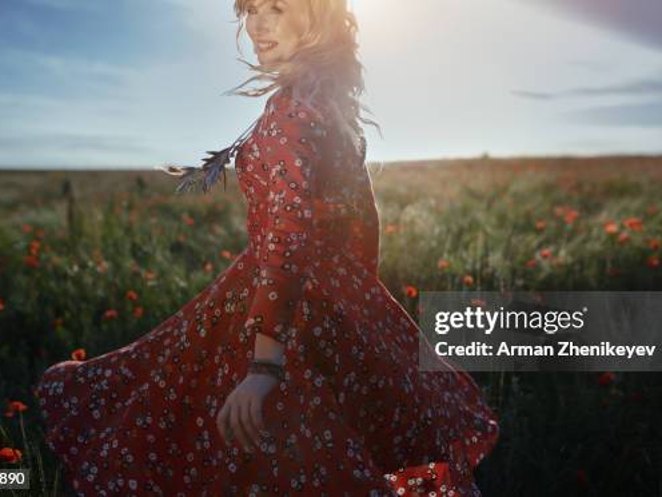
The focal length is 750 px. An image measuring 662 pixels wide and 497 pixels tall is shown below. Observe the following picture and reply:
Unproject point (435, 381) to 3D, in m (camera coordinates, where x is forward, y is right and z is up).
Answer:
(2.38, 0.34, -0.43)

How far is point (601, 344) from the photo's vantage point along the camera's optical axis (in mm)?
3638

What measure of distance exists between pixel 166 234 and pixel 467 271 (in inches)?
98.9

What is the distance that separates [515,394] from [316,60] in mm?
1873

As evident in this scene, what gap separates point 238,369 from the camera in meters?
2.00

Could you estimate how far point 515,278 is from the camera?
434 cm

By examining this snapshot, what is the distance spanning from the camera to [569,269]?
4.43 metres

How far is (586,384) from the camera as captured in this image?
3434 millimetres

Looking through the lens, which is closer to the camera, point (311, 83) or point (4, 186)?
point (311, 83)

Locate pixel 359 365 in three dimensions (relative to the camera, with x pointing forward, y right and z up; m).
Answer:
(2.05, 0.08, -0.32)

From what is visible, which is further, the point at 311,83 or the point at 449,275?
the point at 449,275

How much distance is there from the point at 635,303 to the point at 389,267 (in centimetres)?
138

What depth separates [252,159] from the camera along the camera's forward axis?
193 cm

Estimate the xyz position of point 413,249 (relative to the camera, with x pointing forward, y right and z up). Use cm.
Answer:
(450, 50, 0)

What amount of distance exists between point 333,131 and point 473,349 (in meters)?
2.02

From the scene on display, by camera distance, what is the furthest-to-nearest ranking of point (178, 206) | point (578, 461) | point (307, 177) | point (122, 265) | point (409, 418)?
1. point (178, 206)
2. point (122, 265)
3. point (578, 461)
4. point (409, 418)
5. point (307, 177)

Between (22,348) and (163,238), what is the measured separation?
1626 mm

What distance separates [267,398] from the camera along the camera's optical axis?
1884 mm

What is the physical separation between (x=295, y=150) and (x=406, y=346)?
0.78 m

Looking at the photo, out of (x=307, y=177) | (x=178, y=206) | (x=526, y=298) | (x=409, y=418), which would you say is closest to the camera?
(x=307, y=177)

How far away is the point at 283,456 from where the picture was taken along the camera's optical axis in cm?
189

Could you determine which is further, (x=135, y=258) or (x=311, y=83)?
(x=135, y=258)

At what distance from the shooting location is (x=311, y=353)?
77.5 inches
